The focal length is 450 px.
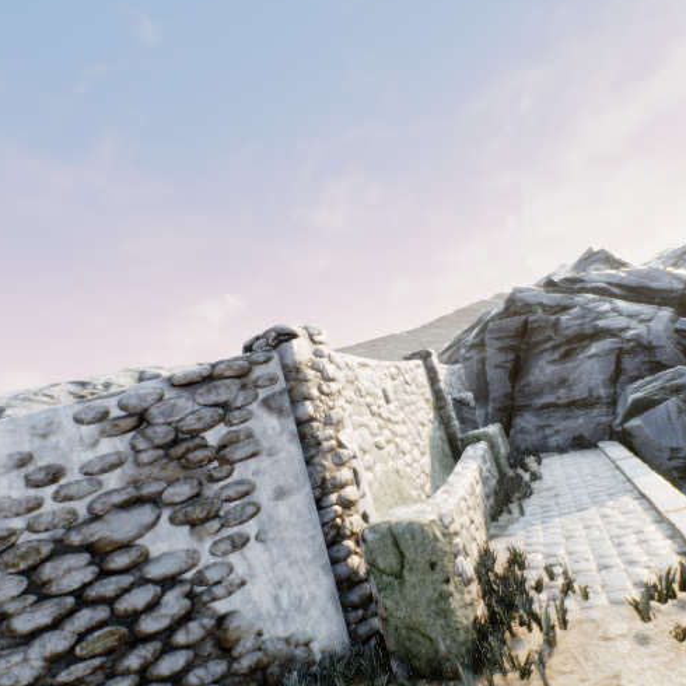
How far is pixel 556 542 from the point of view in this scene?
5.35 metres

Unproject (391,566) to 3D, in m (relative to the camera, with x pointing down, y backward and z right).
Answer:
(1.86, -3.71, 0.41)

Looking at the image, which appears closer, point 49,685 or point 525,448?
point 49,685

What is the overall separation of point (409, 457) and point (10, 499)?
4.85 metres

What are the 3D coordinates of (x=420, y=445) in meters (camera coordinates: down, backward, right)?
(1.79, -7.68, 1.37)

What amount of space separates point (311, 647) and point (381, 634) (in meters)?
0.63

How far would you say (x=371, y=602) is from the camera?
4.12 m

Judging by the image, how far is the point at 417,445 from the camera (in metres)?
7.52

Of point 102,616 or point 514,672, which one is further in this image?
point 102,616

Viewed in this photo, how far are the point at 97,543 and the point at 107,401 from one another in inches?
46.1

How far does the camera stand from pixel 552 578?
4.41 m

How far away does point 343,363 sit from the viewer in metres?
5.73

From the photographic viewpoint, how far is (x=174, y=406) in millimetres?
4193

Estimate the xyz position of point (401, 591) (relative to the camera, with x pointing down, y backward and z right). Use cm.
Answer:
(204, -366, 49)

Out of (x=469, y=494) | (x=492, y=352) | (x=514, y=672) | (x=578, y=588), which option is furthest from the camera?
(x=492, y=352)

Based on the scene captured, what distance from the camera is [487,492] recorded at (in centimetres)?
739

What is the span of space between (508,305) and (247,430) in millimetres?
11689

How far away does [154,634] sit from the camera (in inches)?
149

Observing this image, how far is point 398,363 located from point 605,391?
541 centimetres

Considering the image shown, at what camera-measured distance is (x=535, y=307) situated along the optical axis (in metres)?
12.7

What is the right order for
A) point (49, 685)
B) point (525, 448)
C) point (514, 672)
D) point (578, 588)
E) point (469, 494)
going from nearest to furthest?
point (514, 672), point (49, 685), point (578, 588), point (469, 494), point (525, 448)

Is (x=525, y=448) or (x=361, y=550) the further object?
(x=525, y=448)

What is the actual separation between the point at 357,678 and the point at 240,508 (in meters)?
1.75
